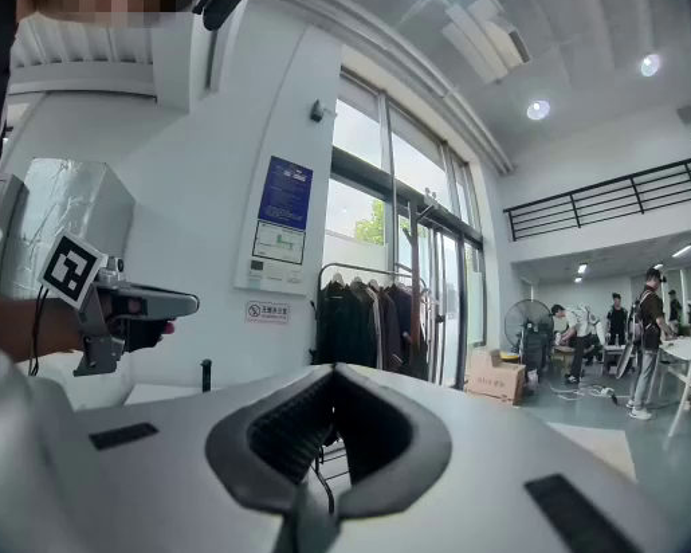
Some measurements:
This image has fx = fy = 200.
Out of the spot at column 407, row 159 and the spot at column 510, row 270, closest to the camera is the spot at column 407, row 159.
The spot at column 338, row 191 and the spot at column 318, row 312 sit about 4.0 feet from each other.
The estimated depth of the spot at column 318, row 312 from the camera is 3.9 feet.
